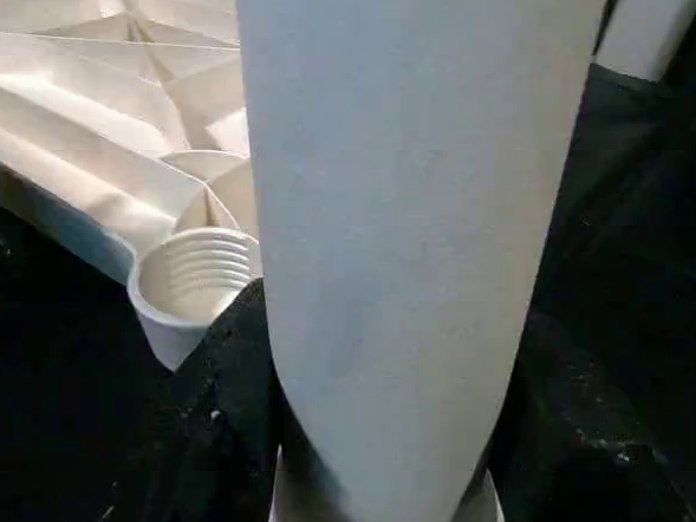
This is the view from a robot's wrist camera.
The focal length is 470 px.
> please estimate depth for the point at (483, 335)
61 mm
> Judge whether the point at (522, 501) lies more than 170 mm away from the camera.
no
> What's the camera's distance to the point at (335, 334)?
61 mm
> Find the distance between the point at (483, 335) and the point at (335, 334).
19 mm
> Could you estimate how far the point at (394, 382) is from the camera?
62 mm
